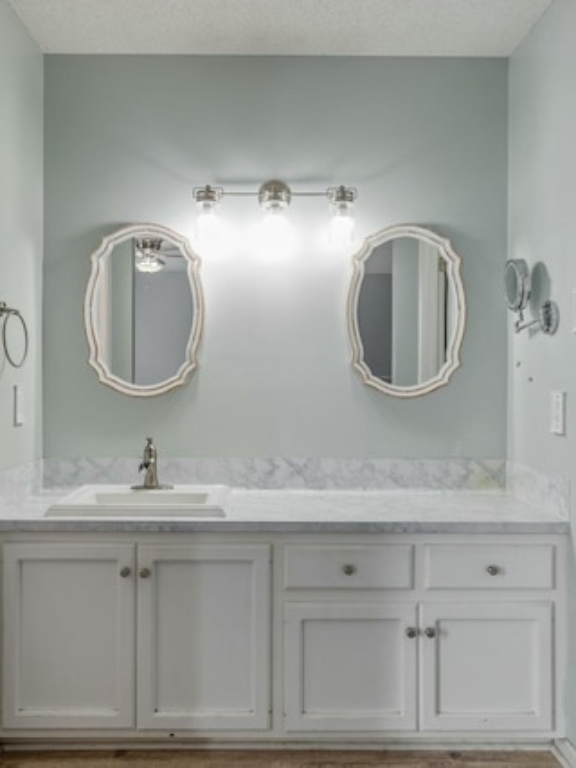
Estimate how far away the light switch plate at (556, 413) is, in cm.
234.3
